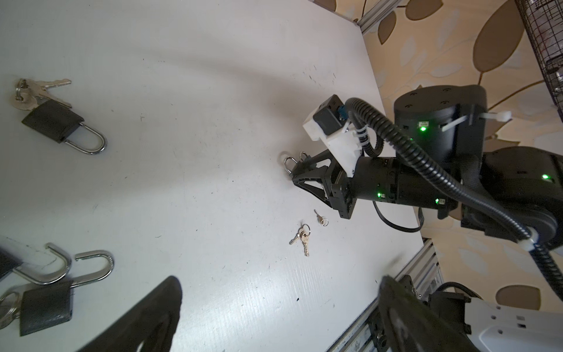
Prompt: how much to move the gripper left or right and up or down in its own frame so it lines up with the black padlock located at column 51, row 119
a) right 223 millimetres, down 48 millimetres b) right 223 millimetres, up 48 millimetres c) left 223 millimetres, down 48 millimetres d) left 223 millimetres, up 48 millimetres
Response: d

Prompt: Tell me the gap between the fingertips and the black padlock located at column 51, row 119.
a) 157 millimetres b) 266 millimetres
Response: b

